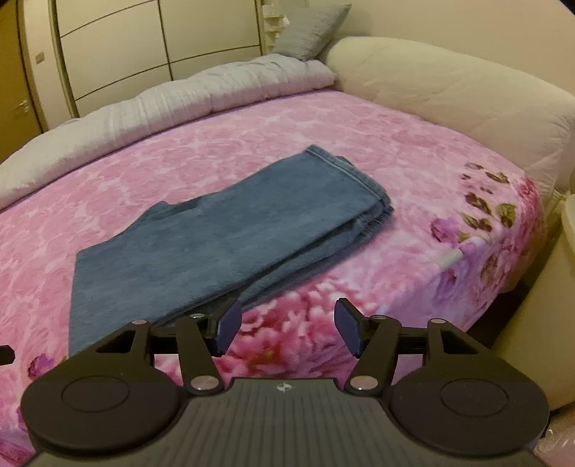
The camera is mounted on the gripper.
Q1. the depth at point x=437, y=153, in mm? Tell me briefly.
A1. The z-distance from the camera to point x=437, y=153 is 526 millimeters.

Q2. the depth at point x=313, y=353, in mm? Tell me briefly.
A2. The z-distance from the camera to point x=313, y=353 is 254 millimeters.

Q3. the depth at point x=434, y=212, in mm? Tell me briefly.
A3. The z-distance from the camera to point x=434, y=212 is 372 millimeters.

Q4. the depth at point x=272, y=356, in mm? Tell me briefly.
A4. The z-distance from the camera to point x=272, y=356 is 246 millimeters.

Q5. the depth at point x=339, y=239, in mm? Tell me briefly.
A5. The z-distance from the camera to point x=339, y=239 is 319 millimeters.

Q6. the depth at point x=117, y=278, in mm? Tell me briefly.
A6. The z-distance from the camera to point x=117, y=278 is 307 millimeters.

